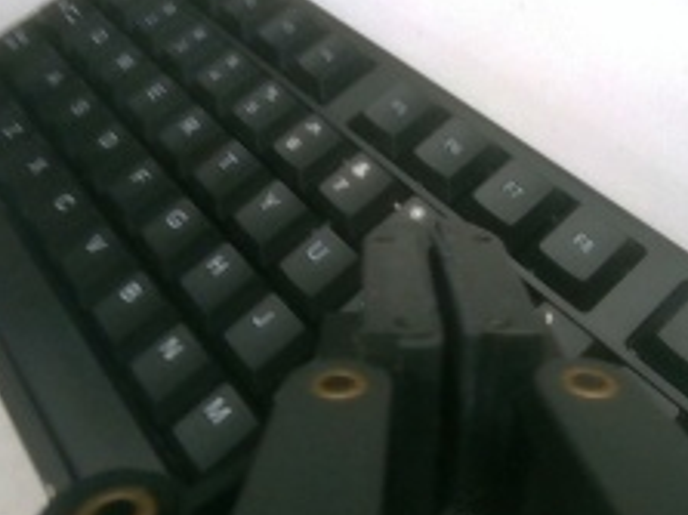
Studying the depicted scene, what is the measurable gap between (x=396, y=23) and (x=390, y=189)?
0.087m

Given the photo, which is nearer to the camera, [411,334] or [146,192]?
[411,334]

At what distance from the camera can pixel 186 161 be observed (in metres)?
0.175

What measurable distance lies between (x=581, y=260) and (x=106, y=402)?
0.104 m

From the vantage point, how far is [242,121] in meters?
0.175

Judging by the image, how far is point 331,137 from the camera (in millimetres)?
165

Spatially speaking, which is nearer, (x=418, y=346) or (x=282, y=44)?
(x=418, y=346)

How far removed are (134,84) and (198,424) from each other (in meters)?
0.106

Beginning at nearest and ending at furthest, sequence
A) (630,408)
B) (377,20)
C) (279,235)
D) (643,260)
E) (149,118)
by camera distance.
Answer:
(630,408) → (643,260) → (279,235) → (149,118) → (377,20)

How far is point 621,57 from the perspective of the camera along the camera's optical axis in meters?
0.189

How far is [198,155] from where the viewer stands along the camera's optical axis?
17.4 cm

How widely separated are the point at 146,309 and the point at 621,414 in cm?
11.5

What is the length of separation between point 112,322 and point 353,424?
0.344ft

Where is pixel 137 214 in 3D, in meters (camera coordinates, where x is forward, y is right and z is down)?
(0.169, -0.051, -0.011)

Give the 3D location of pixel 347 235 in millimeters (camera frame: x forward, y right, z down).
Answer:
(153, 1, -5)

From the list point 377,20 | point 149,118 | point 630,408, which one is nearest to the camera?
point 630,408

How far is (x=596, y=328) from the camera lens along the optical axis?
129 mm

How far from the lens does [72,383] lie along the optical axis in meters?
0.150

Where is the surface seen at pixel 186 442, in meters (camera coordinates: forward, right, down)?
(0.135, -0.031, 0.036)

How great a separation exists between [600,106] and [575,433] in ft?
0.466

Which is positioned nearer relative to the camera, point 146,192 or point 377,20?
point 146,192

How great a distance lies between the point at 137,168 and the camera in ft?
0.578

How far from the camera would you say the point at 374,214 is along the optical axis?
0.501 ft
